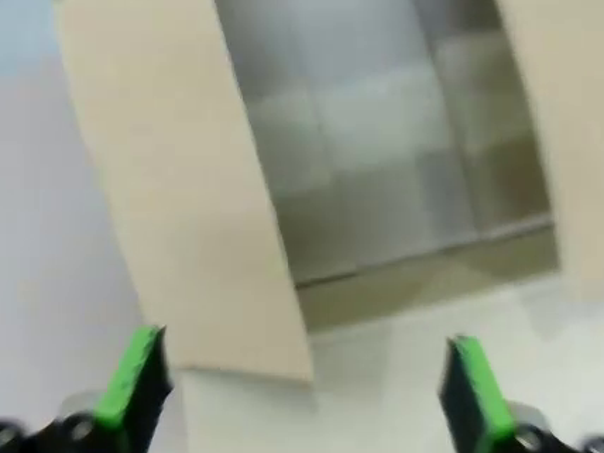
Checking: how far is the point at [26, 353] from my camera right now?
17.9 inches
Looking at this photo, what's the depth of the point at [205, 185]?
9.6 inches
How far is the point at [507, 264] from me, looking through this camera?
12.6 inches
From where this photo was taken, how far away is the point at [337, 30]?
14.0 inches
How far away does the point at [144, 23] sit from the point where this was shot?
9.4 inches
